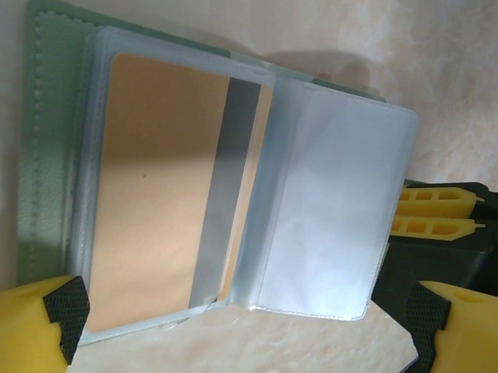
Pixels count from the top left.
From the end effector fingertips to the tan credit card near (159, 190) it is 41 mm.
Going by the hand-eye camera, the hand must shift toward the card holder near (46, 140) up.
Getting the fingertips onto the empty sleeve leaf near (333, 207) requires moving 35 mm right, 2 mm up and 46 mm forward.
The lateral shift required before the jaws line up with the card holder near (46, 140) is 54 mm left.
For the fingertips to be even with the card holder near (46, 140), the arm must advance 13 mm.
